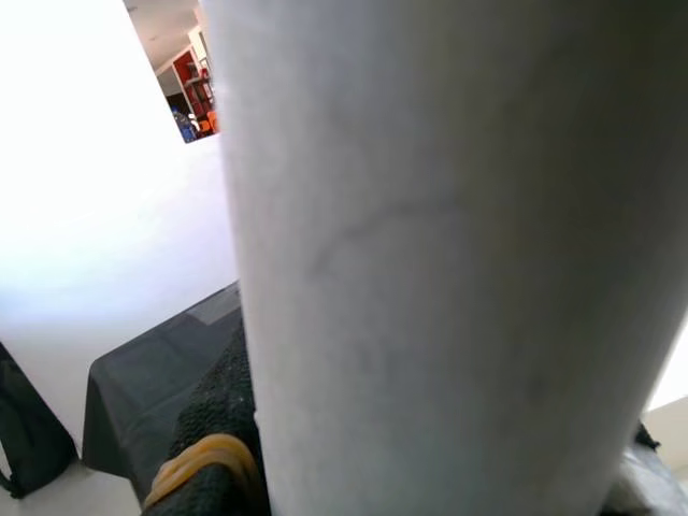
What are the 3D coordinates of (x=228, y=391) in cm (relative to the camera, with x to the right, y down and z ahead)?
(-1.8, 2.2, 7.0)

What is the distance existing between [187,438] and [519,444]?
0.049m

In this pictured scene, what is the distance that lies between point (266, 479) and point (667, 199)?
69 mm

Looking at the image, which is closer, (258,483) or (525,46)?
(525,46)

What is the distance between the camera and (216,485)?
62 mm

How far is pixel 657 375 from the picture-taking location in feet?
0.206

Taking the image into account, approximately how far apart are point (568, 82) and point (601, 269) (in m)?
0.022

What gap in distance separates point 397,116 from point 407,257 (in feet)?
0.053

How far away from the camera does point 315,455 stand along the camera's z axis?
6.6cm

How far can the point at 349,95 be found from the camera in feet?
0.156

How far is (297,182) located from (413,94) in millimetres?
17

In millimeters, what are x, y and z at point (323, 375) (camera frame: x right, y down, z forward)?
(-3, 17, 61)

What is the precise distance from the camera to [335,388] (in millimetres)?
61

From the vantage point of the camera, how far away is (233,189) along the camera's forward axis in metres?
0.061

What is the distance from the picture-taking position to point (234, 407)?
2.74 inches

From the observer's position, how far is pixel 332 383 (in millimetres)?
60

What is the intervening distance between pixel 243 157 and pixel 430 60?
26mm

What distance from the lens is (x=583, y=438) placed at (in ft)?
0.199

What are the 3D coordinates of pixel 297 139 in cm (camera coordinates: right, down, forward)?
(-0.5, -1.3, 5.1)

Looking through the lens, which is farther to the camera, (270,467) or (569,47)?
(270,467)

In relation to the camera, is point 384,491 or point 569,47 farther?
point 384,491
